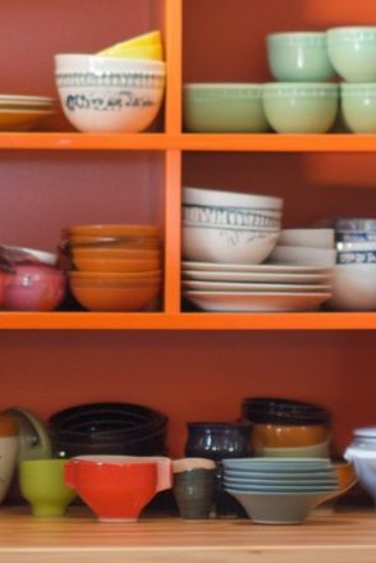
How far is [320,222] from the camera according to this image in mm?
3258

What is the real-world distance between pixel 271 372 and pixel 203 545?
0.65 m

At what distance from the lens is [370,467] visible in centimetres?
303

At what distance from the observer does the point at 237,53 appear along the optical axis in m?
3.34

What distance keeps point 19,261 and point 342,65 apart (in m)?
0.60

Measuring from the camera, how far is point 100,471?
9.73 feet

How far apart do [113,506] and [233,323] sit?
340 millimetres

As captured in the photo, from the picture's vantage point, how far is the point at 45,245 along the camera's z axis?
3.33 metres

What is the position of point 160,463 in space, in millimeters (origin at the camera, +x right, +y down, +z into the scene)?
(-42, 278, 2973)

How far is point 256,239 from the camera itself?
3090 mm

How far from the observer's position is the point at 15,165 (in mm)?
3331

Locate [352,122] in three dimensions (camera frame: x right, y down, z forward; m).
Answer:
(0.26, -0.26, 3.12)

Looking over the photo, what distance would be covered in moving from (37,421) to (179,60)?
0.64 meters

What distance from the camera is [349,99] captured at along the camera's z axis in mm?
3104

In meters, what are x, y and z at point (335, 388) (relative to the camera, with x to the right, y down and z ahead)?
(0.26, 0.19, 3.37)

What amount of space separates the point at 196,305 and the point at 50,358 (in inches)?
13.4

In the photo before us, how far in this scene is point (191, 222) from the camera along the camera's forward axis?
3091 millimetres

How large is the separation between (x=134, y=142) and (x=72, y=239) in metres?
0.19
